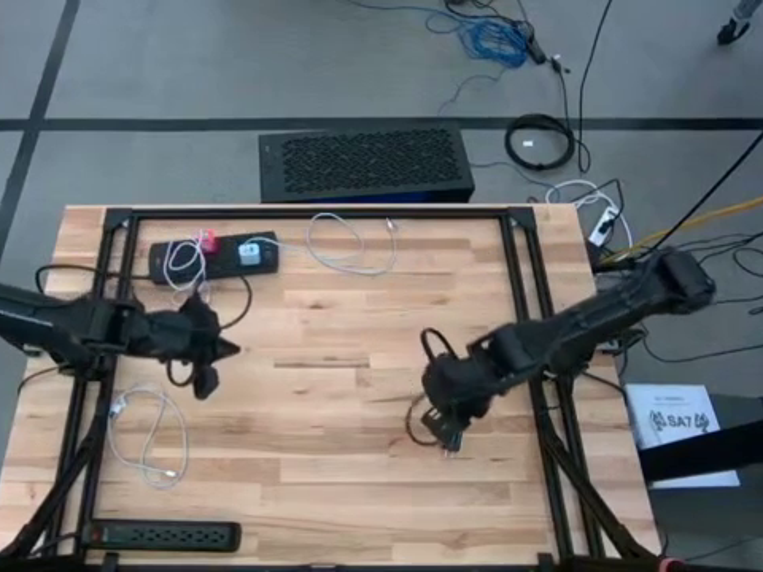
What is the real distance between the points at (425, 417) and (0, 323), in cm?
69.5
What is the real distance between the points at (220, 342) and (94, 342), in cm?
21.8
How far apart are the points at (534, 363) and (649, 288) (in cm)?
17.1
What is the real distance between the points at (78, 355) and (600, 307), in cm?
83.1
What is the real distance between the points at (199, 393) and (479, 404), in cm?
44.7
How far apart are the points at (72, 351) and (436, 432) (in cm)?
63.1
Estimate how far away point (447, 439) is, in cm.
78.7
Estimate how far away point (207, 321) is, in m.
0.803
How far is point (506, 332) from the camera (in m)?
0.704
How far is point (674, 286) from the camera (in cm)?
69.1
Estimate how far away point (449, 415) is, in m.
0.809
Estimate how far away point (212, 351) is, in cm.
85.6
